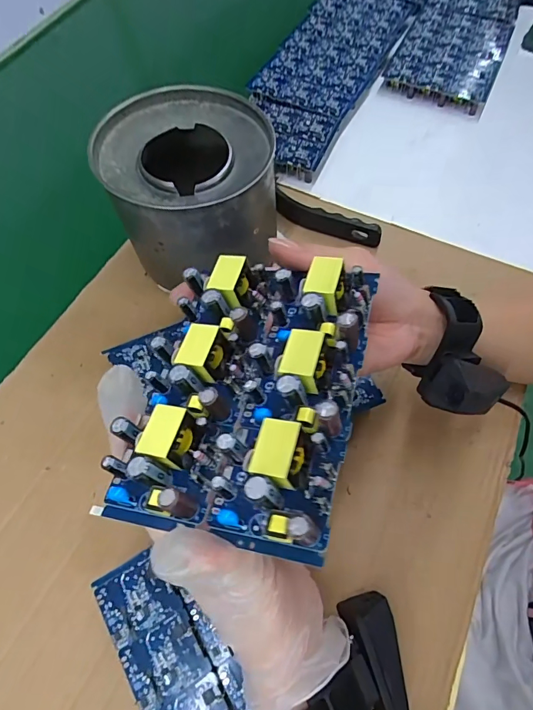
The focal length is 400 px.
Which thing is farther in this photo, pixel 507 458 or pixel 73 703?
pixel 507 458

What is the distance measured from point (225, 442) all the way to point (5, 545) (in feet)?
0.840

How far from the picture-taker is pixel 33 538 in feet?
0.996

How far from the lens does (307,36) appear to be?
0.597 metres

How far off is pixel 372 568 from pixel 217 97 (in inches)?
15.89

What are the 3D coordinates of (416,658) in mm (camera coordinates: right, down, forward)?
(102, 206, 244)

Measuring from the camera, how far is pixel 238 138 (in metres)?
0.366

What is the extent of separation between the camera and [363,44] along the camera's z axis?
589 millimetres

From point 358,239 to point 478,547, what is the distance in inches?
12.07

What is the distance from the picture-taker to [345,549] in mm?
286

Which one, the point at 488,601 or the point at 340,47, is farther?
the point at 340,47

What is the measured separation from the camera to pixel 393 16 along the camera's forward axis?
24.49 inches

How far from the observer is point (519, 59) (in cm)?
58.8

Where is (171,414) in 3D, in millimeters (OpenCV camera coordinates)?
(-37, 25, 166)

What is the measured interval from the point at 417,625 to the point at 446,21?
0.777 meters

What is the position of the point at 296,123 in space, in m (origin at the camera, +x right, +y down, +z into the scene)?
(0.040, -0.269, 0.507)

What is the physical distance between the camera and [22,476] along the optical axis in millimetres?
329

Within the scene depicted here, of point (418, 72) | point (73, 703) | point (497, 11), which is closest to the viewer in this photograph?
point (73, 703)

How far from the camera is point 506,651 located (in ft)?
1.120

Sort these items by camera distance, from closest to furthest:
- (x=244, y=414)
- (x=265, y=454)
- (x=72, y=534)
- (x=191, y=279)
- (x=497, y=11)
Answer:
(x=265, y=454)
(x=244, y=414)
(x=191, y=279)
(x=72, y=534)
(x=497, y=11)

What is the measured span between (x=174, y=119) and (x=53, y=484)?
0.320 m

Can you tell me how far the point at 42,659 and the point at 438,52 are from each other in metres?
0.784

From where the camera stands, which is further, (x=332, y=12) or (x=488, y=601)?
(x=332, y=12)
